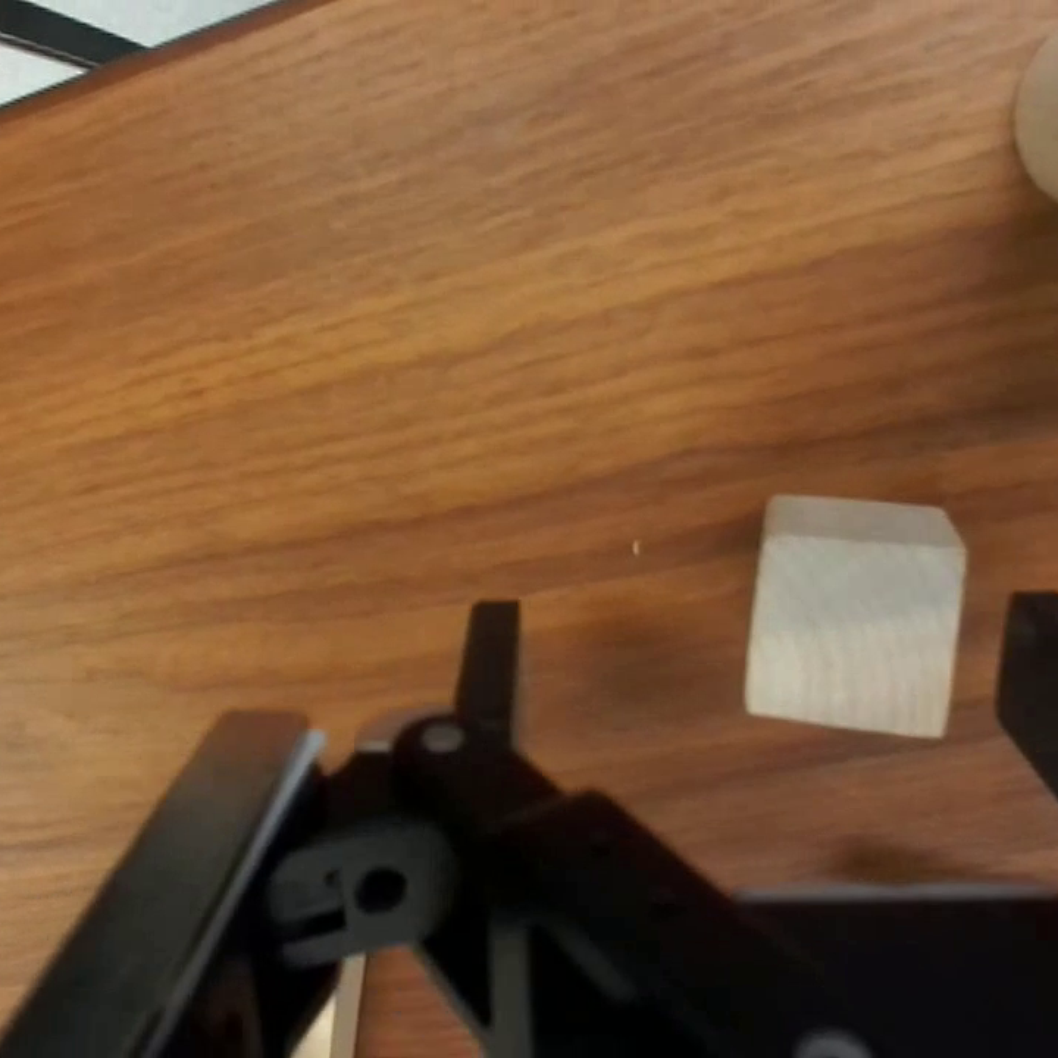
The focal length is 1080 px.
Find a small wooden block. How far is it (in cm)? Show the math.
Position in the image: (860, 560)
Endpoints: (842, 726), (869, 503)
Apparent span = √((869 - 842)² + (726 - 503)²) = 225 px
True span ≈ 3.6 cm
Distance = focal length × true span / apparent span = 1080 × 3.6 / 225 = 17.3 cm
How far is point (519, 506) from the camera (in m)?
0.20
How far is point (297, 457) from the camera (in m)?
0.20
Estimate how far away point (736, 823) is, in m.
0.20
